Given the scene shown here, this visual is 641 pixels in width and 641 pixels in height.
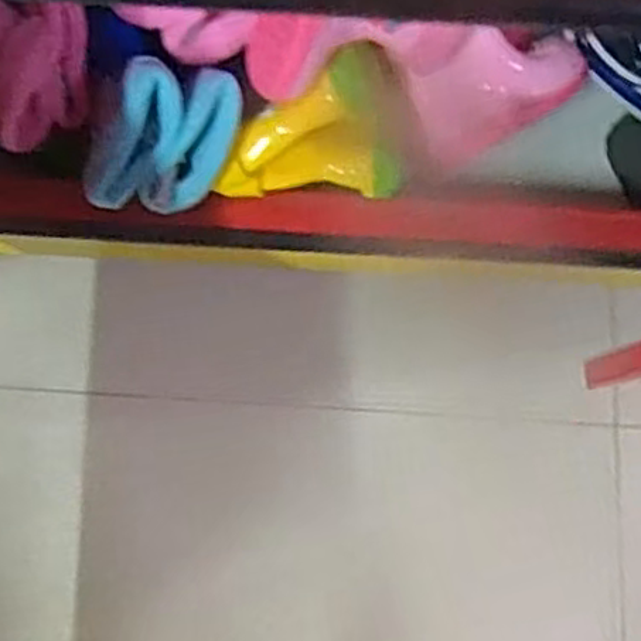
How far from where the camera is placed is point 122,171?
0.730m

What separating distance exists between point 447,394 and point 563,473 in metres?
0.149

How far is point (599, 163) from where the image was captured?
0.924 metres

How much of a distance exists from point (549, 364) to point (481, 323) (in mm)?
86

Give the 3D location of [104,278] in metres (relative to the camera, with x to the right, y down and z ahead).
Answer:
(-0.236, -0.046, 0.990)

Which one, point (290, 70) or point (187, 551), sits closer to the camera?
point (290, 70)

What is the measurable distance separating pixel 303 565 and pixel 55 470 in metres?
0.280

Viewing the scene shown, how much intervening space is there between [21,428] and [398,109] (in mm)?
505

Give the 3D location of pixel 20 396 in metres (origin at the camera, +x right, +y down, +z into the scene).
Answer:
(-0.315, 0.080, 0.954)

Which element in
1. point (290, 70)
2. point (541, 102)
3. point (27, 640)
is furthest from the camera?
point (27, 640)

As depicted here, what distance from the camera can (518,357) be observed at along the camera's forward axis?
3.377 feet

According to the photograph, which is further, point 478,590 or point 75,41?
point 478,590

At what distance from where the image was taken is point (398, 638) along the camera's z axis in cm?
98.6

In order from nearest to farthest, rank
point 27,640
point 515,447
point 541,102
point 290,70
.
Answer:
point 290,70 → point 541,102 → point 27,640 → point 515,447

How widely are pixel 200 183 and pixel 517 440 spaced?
18.90 inches

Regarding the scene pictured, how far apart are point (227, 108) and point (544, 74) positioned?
28.2cm

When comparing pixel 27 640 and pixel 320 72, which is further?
pixel 27 640

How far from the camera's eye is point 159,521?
3.193 ft

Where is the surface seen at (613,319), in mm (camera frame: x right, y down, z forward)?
(322, -3, 1047)

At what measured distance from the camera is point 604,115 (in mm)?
909

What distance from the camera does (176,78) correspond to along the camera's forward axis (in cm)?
71.3

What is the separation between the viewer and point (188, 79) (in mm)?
724

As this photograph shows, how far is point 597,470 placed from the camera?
1028 mm
